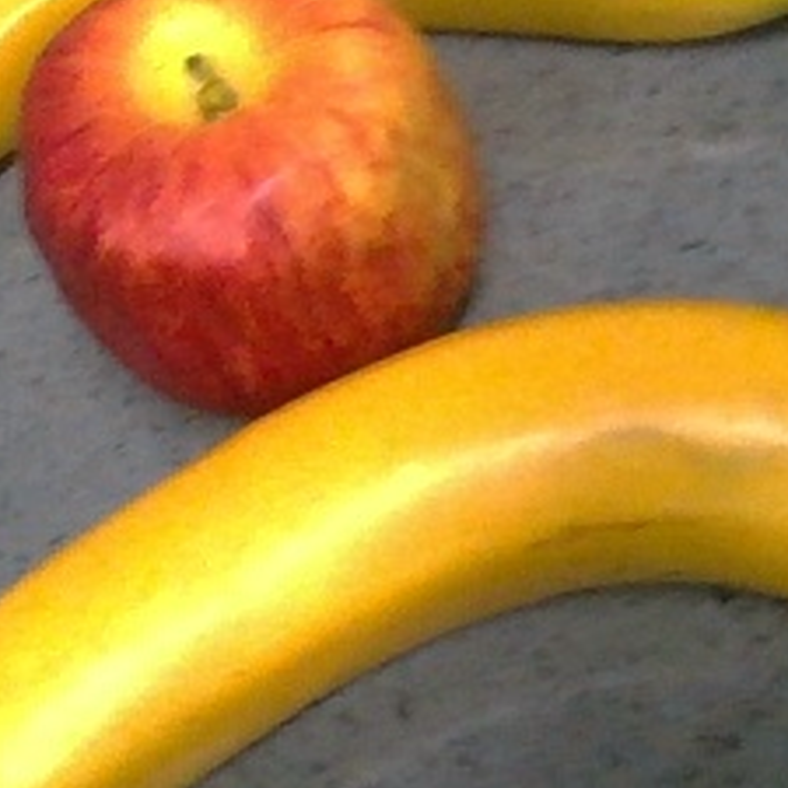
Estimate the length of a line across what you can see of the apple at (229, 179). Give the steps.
Actual size ≈ 6.4 cm
Opposite edges: (48, 261), (444, 84)
Apparent size = √((444 - 48)² + (261 - 84)²) = 434 px
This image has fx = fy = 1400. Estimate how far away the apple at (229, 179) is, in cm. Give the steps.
Depth = focal length × actual size / apparent size = 1400 × 6.4 / 434 = 20.6 cm
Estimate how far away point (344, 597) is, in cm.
18.7
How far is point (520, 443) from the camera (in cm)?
18.7
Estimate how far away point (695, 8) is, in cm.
24.9
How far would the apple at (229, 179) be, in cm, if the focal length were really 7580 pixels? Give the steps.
Depth = focal length × actual size / apparent size = 7580 × 6.4 / 434 = 111.8 cm
